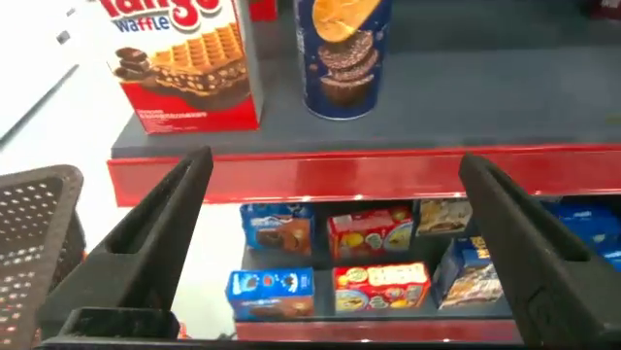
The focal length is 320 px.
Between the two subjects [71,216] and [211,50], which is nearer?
[211,50]

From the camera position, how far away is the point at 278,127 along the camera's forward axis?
26.5cm

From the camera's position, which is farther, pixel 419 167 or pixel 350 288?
pixel 350 288

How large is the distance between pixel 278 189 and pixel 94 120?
7.463 ft

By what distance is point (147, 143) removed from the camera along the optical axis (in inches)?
10.29

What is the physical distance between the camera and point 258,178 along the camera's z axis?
0.254 m

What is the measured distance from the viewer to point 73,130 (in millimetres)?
1984

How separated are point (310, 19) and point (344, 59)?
36 millimetres

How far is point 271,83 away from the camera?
1.025 feet

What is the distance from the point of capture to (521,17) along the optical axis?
1.263ft

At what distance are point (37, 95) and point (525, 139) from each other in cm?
284.1

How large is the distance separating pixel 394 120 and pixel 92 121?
7.610 ft

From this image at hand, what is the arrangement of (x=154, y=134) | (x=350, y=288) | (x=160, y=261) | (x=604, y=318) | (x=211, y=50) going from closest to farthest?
(x=604, y=318) < (x=160, y=261) < (x=211, y=50) < (x=154, y=134) < (x=350, y=288)

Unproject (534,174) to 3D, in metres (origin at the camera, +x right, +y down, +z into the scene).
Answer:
(0.172, -0.003, 0.244)

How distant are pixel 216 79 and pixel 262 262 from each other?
0.450 meters

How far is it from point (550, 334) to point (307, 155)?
189mm

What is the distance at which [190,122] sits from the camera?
261mm

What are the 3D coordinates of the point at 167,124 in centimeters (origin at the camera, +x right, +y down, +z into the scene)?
(-11.8, -4.4, 26.2)

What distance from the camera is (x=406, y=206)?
0.586 m

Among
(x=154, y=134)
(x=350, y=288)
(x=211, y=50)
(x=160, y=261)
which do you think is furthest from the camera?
(x=350, y=288)

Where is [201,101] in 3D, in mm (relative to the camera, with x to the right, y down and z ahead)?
(-85, -59, 247)

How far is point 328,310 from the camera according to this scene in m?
0.542

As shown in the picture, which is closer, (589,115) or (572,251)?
(572,251)
